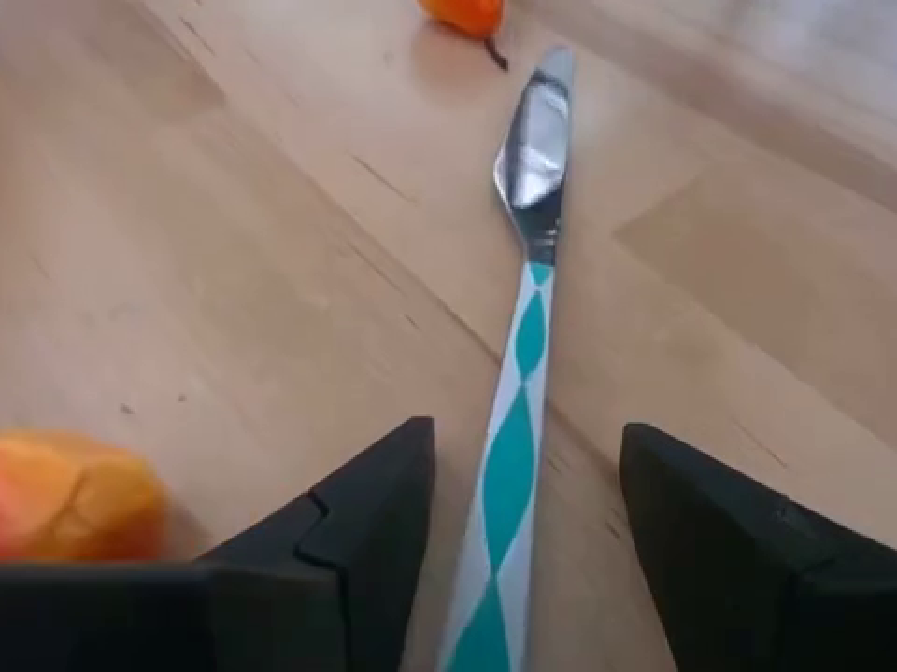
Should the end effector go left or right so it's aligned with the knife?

Confirmed: left.

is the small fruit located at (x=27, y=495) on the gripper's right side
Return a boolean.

False

